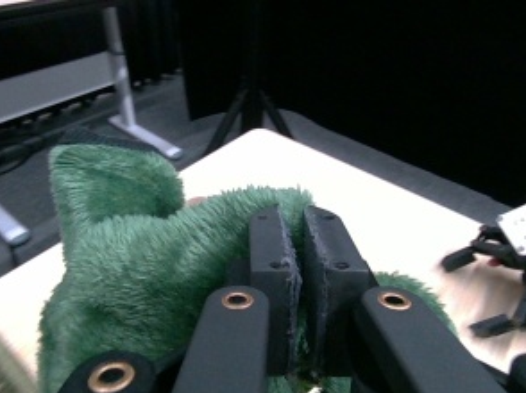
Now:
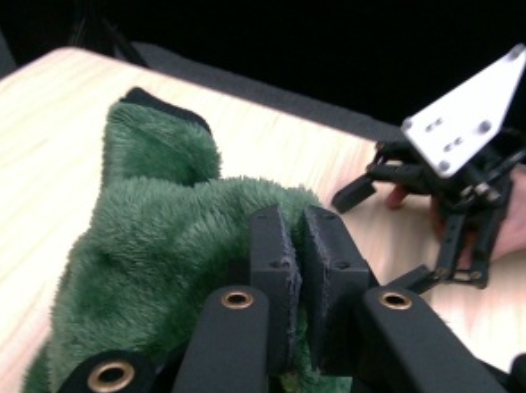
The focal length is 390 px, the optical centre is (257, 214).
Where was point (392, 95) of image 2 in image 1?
[515, 180]
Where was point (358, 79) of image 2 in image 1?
[481, 161]
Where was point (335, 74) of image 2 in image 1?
[458, 154]
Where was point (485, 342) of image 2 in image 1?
out of view
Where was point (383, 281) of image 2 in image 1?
[473, 322]
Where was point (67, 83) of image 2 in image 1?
[261, 153]
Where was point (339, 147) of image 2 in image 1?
[451, 223]
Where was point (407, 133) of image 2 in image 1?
[499, 223]
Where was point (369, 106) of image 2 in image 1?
[489, 187]
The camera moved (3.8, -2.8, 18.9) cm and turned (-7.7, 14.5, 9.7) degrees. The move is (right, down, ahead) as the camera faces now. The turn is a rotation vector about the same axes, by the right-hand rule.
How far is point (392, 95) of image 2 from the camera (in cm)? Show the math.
Same point in image 1: (515, 180)
Lens distortion: small
Without the rotation = (515, 180) rotated by (7.7, -14.5, -9.7) degrees = (384, 102)
Shift in x = 384 - 392 = -8 px, too small to triangulate
Depth ≈ 143.6 cm
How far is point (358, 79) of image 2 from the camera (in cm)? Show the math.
Same point in image 1: (481, 161)
Lens distortion: small
Without the rotation = (481, 161) rotated by (7.7, -14.5, -9.7) degrees = (354, 88)
Shift in y = 88 - 79 = 9 px, too small to triangulate
Depth ≈ 144.6 cm
